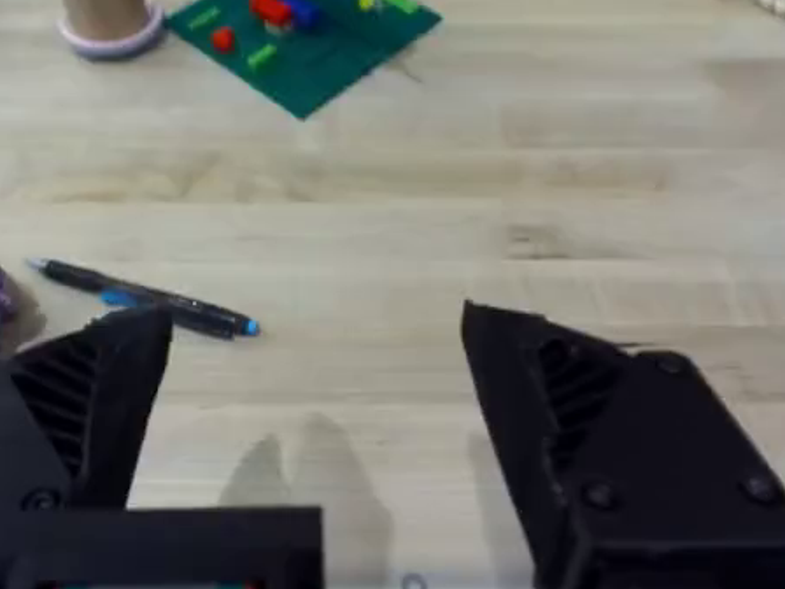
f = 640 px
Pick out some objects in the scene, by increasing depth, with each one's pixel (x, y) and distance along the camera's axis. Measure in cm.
- black pen: [193, 314]; 35.9 cm
- round coaster: [135, 44]; 48.1 cm
- red lego brick: [223, 39]; 48.2 cm

